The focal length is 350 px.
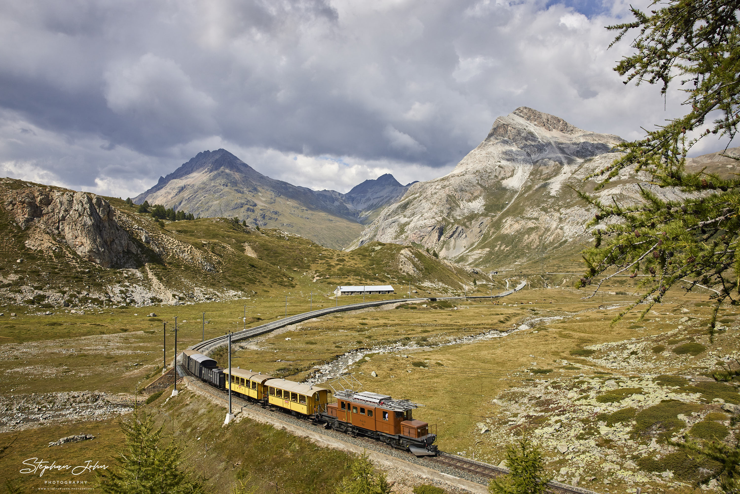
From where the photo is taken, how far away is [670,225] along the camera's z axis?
7.65 metres

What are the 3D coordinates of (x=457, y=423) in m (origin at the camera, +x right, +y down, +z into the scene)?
(9.56, 19.14, 38.28)

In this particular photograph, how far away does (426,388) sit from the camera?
5147 cm

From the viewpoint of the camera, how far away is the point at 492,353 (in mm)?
71500

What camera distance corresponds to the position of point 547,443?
100ft

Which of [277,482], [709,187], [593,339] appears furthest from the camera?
[593,339]

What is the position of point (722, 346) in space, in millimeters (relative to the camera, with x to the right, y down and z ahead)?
(45177, 12817, 45188)

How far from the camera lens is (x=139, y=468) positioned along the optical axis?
1770 centimetres

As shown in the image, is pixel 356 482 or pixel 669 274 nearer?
pixel 669 274

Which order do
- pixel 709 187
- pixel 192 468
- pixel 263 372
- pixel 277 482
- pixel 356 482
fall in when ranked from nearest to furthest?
pixel 709 187 → pixel 356 482 → pixel 277 482 → pixel 192 468 → pixel 263 372

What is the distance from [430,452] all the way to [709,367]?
124 feet

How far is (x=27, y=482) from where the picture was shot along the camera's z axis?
1246 inches

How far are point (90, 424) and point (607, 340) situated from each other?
85416 mm

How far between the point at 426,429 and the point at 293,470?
11.7 metres

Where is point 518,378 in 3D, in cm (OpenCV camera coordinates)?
(2200, 1949, 5231)

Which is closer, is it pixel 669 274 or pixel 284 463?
pixel 669 274

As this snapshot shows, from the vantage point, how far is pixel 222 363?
6481cm

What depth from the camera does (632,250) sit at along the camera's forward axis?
824cm

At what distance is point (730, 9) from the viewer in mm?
8625

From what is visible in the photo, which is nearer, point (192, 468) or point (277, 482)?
point (277, 482)

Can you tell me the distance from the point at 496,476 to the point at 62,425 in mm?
49417

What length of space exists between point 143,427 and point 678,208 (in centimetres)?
2449

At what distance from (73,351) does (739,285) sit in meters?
90.1
